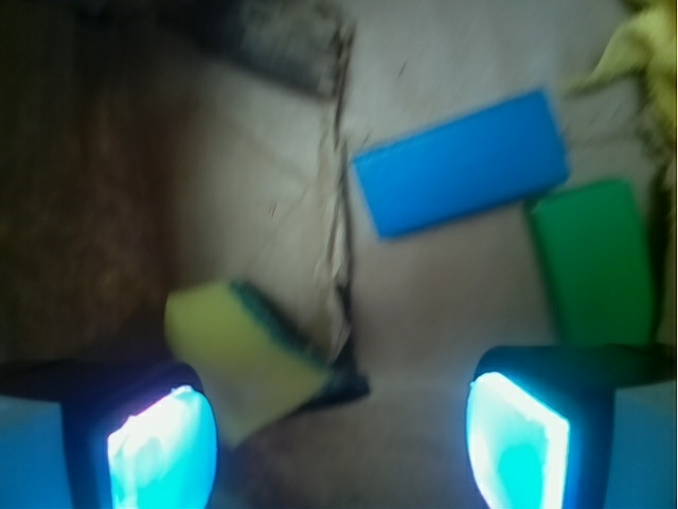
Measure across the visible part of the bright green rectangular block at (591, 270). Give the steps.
Physical span ≈ 3.1 cm
Edges: (549, 282), (648, 256)
Span in pixels = √((648 − 549)² + (282 − 256)²) = 102 px
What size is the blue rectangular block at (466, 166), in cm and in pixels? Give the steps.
Physical span ≈ 5.9 cm
Edges: (368, 202), (558, 133)
Span in pixels = √((558 − 368)² + (202 − 133)²) = 202 px
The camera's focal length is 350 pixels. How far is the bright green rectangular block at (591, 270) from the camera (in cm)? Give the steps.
Distance from the camera = focal length × physical span ÷ span in pixels = 350 × 3.1 ÷ 102 = 10.6 cm
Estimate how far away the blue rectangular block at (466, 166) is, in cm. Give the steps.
Distance from the camera = focal length × physical span ÷ span in pixels = 350 × 5.9 ÷ 202 = 10.2 cm
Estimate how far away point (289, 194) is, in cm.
13.2
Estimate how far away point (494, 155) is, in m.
0.10
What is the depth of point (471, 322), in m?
0.13
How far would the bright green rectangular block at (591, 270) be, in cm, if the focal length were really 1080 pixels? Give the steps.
Distance from the camera = focal length × physical span ÷ span in pixels = 1080 × 3.1 ÷ 102 = 32.8 cm
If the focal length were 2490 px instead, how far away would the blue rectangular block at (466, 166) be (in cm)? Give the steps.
Distance from the camera = focal length × physical span ÷ span in pixels = 2490 × 5.9 ÷ 202 = 72.7 cm
